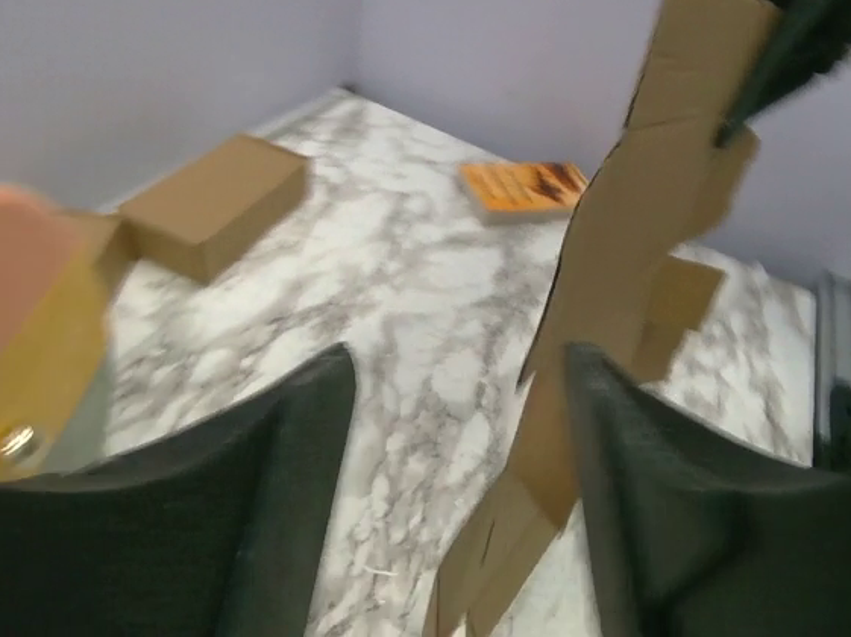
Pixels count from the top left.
> How wide is the cardboard at column 204, row 216 from the gripper's point of view in inches? Tell me briefly.
Somewhere near 4.2 inches.
> What would a ruler say the cardboard at column 204, row 216 is, lengthwise in inches? Tell me briefly.
Estimated 7.5 inches.
> Guess how far the box at column 106, row 234 is from the lens. I need it in inches. Tell me briefly.
Somewhere near 20.1 inches.
> The cardboard at column 204, row 216 to the box at column 106, row 234, how far in inches? Tell me briefly.
About 3.2 inches.
> Which is farther from the spot the photo was taken from, the orange booklet or the cardboard at column 204, row 216? Answer in a sentence.
The orange booklet is deeper.
